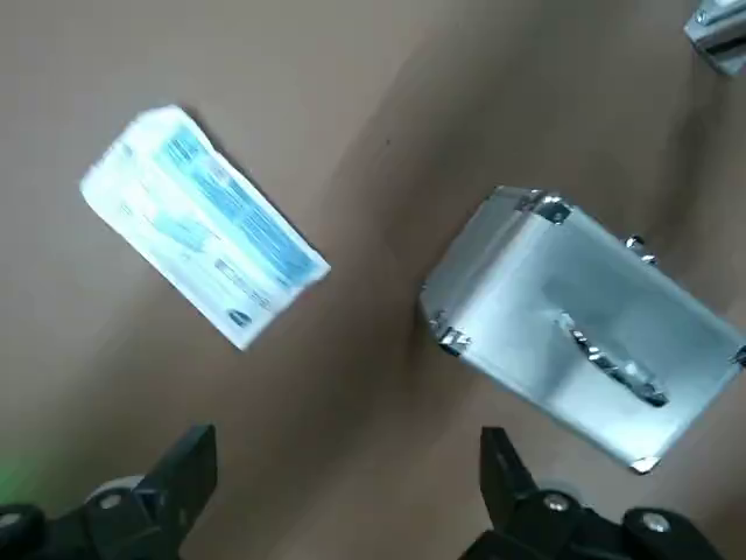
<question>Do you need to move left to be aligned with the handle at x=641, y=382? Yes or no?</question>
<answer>no</answer>
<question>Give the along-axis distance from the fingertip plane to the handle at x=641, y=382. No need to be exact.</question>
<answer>23 cm</answer>
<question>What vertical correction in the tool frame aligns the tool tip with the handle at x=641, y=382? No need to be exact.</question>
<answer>down by 6 cm</answer>
